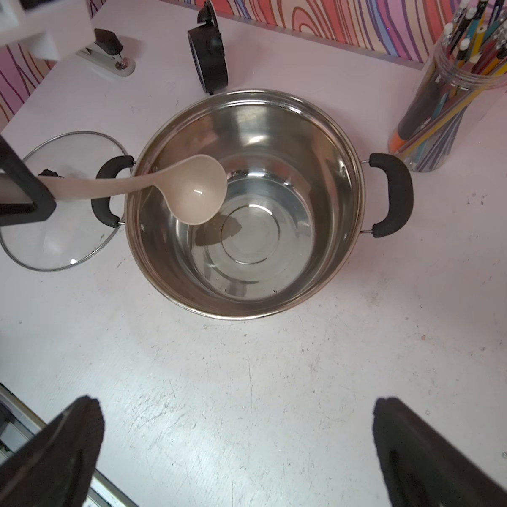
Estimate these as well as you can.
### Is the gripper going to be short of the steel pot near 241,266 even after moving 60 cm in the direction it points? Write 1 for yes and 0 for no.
0

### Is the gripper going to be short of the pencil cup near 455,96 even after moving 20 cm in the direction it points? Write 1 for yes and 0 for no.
1

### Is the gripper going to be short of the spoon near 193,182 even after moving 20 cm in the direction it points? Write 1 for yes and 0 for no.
1

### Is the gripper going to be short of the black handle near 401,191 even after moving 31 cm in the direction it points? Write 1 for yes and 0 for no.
0

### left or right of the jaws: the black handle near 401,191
Right

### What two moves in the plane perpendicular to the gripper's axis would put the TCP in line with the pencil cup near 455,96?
Right 8.9 in; up 3.7 in

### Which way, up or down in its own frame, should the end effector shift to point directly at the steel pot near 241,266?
Down

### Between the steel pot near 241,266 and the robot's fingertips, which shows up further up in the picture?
The steel pot near 241,266

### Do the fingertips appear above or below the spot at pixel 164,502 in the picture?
Above

